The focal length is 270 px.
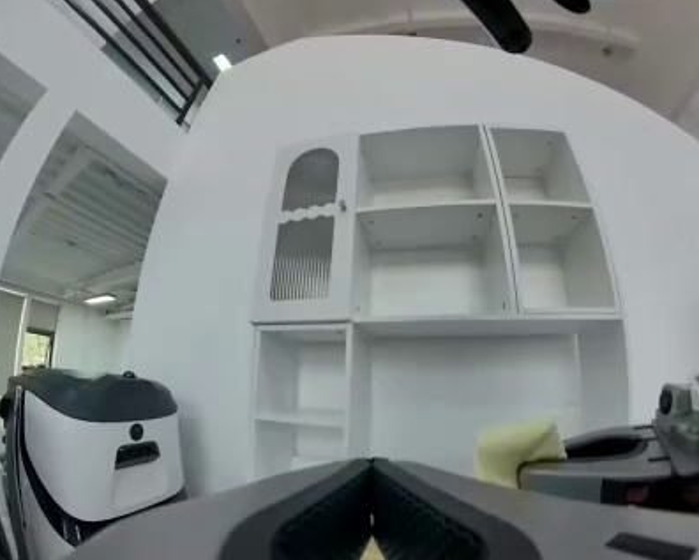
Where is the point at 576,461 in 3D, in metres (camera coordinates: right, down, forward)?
(0.153, 0.114, 0.115)

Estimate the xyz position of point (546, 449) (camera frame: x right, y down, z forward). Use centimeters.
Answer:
(13.6, 11.0, 13.0)

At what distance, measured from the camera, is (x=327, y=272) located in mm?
705

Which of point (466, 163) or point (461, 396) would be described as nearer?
point (461, 396)

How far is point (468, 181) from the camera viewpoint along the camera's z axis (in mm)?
977

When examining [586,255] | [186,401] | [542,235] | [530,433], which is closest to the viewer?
[530,433]

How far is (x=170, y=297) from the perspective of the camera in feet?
4.177

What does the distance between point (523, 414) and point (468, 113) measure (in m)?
1.272

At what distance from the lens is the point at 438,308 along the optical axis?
842 millimetres

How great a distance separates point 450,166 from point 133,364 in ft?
6.024

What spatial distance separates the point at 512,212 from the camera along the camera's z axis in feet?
2.225

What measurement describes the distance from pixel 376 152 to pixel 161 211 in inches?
58.55

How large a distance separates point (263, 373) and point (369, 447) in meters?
0.416

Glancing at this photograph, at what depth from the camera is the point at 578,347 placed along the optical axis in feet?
2.181

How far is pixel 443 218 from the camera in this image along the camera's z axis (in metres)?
0.757

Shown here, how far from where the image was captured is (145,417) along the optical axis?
0.663m

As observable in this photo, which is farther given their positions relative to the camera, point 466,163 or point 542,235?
point 466,163

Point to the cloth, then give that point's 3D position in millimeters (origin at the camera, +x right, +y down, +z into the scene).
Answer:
(519, 453), at (118, 115, 137)
